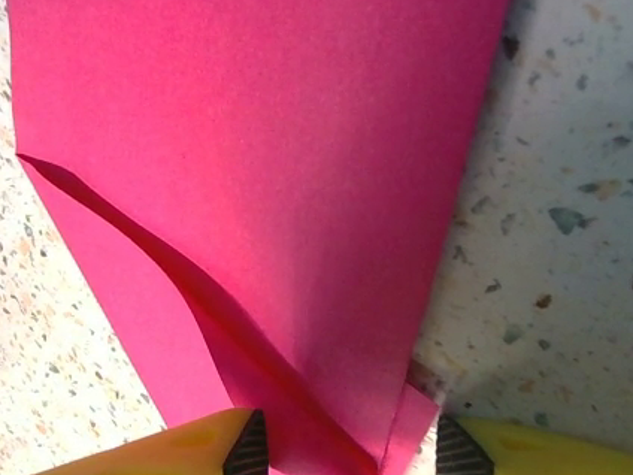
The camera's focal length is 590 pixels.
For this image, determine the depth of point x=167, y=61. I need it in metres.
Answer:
Its depth is about 0.091 metres.
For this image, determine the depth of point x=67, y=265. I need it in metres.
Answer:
Its depth is about 0.135 metres.
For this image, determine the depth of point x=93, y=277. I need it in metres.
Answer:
Its depth is about 0.128 metres.
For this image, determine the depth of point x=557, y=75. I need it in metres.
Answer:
Its depth is about 0.062 metres.
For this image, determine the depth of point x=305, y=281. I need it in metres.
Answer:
Its depth is about 0.091 metres.
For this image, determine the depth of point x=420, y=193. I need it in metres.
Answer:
Its depth is about 0.075 metres.
